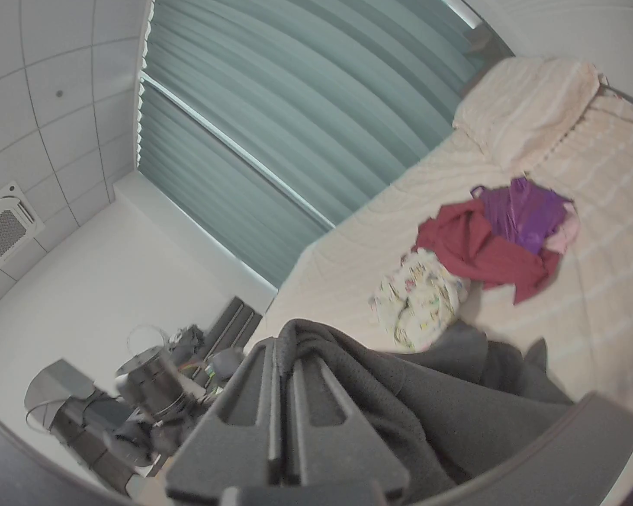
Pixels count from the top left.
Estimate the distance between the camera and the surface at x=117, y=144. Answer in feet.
approximately 6.2 ft
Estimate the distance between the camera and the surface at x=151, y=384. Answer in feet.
approximately 0.6 ft
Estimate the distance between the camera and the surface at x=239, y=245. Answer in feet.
approximately 9.5 ft
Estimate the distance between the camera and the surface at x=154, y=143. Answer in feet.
approximately 6.9 ft
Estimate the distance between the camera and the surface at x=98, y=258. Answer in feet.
approximately 7.2 ft
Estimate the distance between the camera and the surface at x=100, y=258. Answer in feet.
approximately 7.2 ft
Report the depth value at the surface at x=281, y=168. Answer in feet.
approximately 6.1 ft
